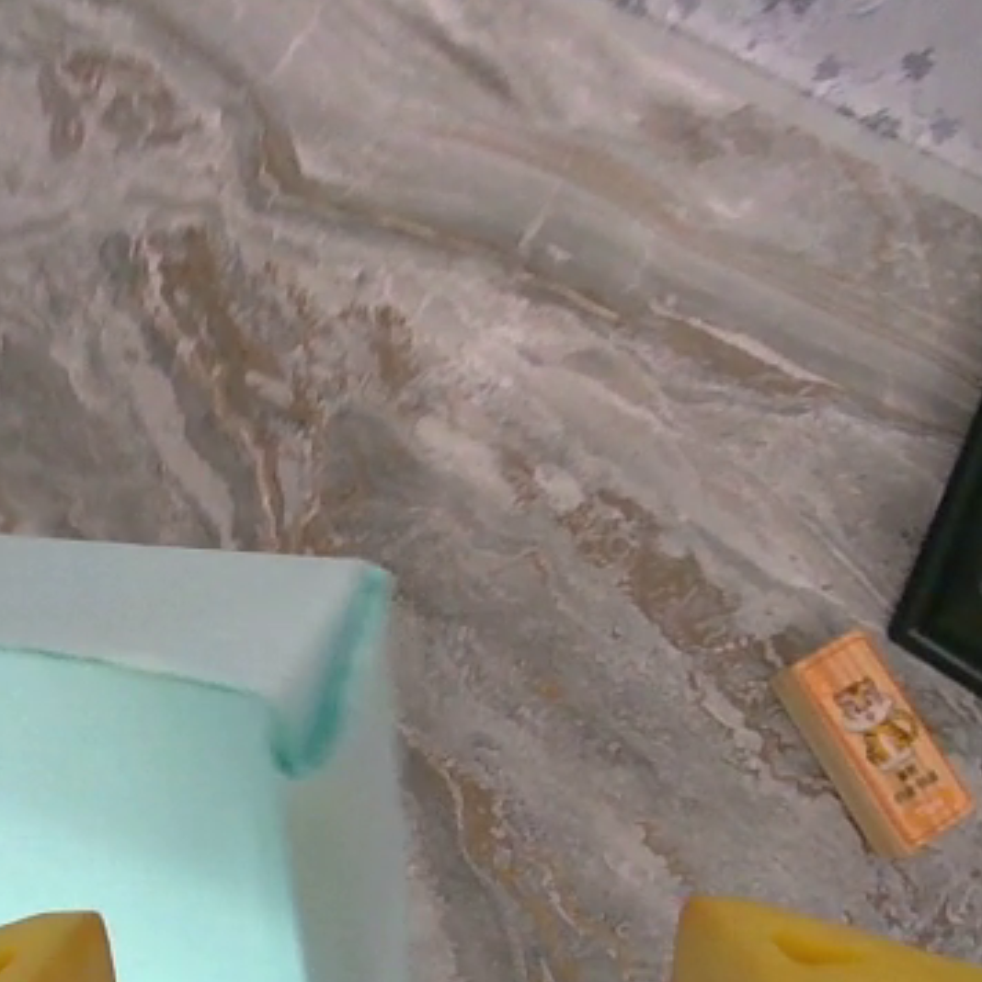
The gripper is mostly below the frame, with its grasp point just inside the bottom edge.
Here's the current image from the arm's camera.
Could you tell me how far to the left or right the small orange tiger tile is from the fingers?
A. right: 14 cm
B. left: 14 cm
A.
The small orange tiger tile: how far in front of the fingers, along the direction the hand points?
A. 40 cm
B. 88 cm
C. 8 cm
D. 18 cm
D.
